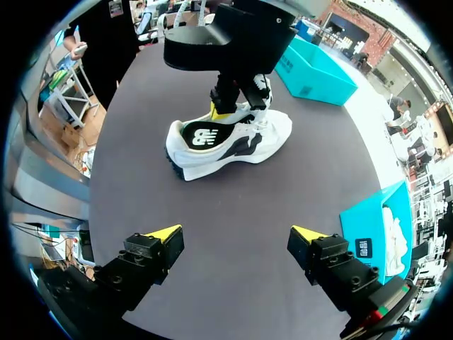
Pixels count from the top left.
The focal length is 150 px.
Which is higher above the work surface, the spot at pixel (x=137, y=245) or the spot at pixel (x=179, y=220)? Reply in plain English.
Of the spot at pixel (x=137, y=245) and the spot at pixel (x=179, y=220), the spot at pixel (x=137, y=245) is higher.

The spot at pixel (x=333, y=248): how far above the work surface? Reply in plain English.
The spot at pixel (x=333, y=248) is 23.2 cm above the work surface.

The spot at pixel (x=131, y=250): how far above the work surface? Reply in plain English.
Measured up from the work surface, the spot at pixel (x=131, y=250) is at 21.6 cm.

